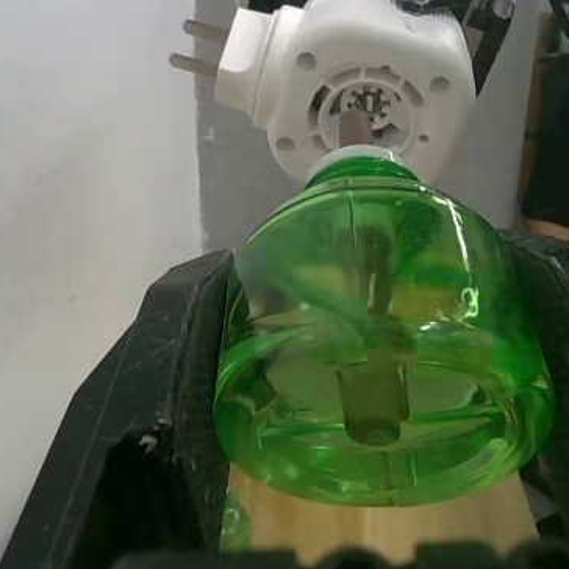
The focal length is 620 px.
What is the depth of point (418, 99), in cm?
16.5
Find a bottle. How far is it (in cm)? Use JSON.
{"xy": [385, 380], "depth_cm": 7.6}
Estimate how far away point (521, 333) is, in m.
0.080
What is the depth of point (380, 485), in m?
0.088
